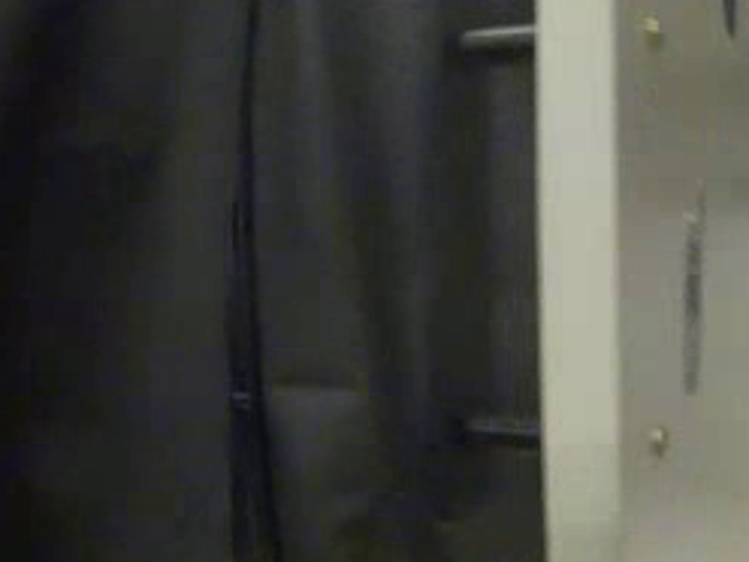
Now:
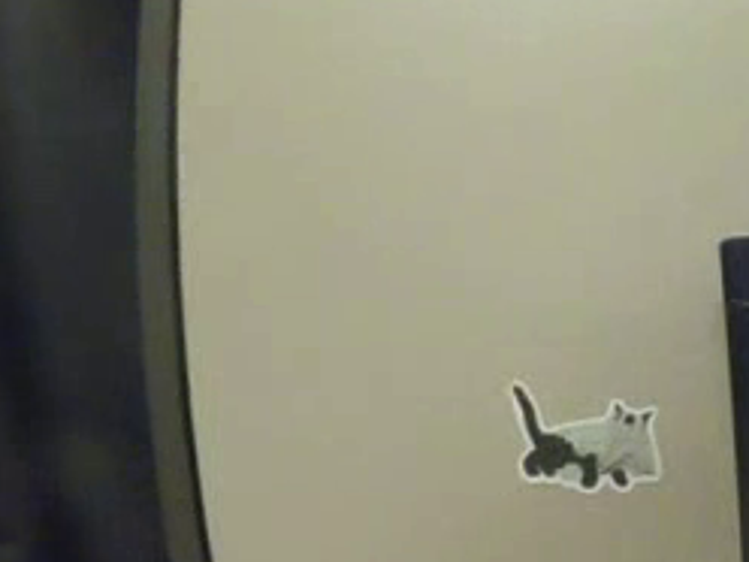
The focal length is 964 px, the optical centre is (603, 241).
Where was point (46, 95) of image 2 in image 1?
out of view
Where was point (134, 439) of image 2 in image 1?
[485, 292]
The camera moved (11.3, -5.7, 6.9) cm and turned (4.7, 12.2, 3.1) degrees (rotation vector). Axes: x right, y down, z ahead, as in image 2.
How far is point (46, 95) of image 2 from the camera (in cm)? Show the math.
In image 1: out of view, so can't triangulate
Estimated depth: about 68.7 cm
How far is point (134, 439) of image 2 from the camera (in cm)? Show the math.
In image 1: (485, 292)
Lens distortion: too large to triangulate
Estimated depth: about 69.8 cm
